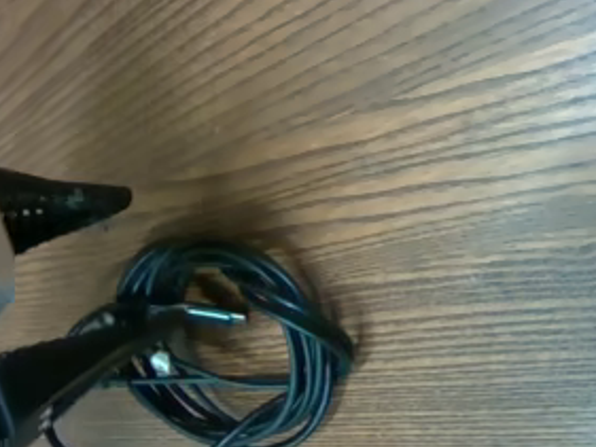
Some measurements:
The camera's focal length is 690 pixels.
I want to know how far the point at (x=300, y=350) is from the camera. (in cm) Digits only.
30.4
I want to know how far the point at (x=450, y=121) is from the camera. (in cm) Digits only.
26.5
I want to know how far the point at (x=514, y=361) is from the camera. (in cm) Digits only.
26.4
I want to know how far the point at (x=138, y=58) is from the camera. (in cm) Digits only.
35.3
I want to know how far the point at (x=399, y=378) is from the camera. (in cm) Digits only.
29.4
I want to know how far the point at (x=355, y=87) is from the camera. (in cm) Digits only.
28.6
